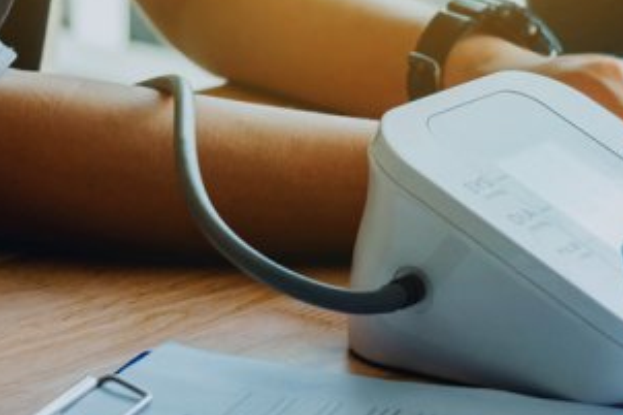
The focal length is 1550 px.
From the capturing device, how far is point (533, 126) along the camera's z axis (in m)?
0.72

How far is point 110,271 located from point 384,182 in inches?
8.8

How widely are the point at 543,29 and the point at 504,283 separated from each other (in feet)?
1.59

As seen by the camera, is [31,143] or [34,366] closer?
[34,366]

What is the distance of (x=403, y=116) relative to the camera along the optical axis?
69 centimetres

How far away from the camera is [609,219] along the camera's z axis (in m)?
0.67

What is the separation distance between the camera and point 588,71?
0.90m

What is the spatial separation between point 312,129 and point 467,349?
0.26m

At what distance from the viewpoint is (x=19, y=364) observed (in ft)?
2.22

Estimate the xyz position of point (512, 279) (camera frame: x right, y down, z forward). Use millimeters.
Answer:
(80, 29, 617)

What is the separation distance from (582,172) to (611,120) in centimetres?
7

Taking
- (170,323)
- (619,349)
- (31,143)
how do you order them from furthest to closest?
(31,143) → (170,323) → (619,349)

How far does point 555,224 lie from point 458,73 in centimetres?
46

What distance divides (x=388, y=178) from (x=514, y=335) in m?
0.09

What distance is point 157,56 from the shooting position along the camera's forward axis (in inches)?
117

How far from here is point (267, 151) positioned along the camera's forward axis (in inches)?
33.4

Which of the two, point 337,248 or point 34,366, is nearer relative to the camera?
point 34,366

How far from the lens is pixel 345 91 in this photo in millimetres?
1179

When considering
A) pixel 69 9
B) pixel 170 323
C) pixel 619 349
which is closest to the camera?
pixel 619 349

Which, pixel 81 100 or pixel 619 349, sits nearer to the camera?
pixel 619 349

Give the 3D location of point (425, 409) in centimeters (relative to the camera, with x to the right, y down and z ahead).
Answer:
(5, 8, 61)

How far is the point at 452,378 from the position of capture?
0.65 meters

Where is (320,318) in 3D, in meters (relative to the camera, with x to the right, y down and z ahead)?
(0.00, 0.05, 0.73)
